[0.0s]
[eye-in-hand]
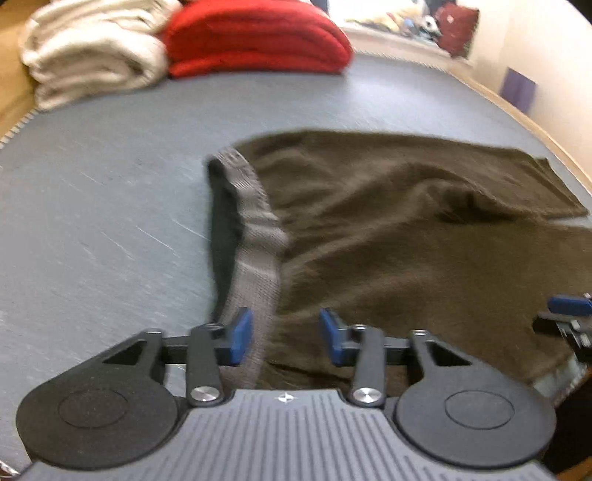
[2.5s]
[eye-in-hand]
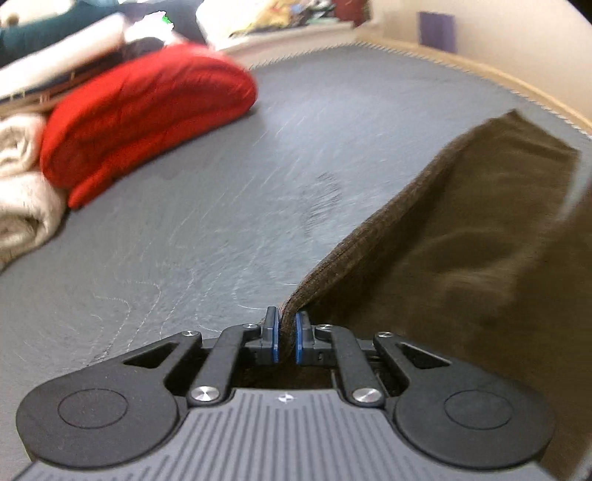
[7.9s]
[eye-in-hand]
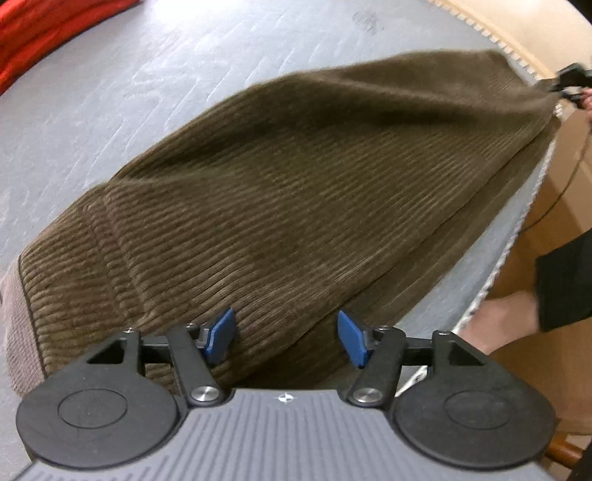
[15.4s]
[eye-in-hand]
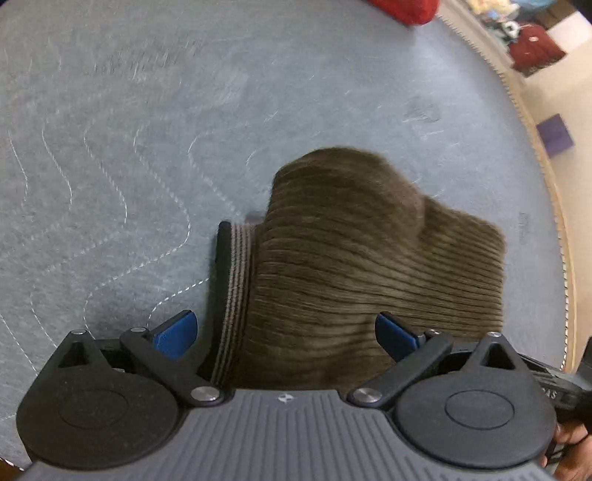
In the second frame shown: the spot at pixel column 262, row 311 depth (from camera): 12.8 inches.
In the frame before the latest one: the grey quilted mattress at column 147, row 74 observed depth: 12.8 inches.
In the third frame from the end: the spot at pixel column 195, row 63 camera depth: 20.0 inches.
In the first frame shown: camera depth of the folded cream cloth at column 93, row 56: 21.7 inches.
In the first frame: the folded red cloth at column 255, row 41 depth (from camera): 26.0 inches.
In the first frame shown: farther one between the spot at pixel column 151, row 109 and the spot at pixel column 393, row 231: The spot at pixel column 151, row 109.
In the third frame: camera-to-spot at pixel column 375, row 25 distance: 16.3 inches.
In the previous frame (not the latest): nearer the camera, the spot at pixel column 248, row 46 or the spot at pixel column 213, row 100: The spot at pixel column 213, row 100.
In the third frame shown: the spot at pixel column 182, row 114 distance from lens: 11.4 inches.
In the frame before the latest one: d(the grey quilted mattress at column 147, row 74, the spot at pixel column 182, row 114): 5.6 inches.
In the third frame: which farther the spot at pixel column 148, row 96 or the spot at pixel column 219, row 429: The spot at pixel column 148, row 96.
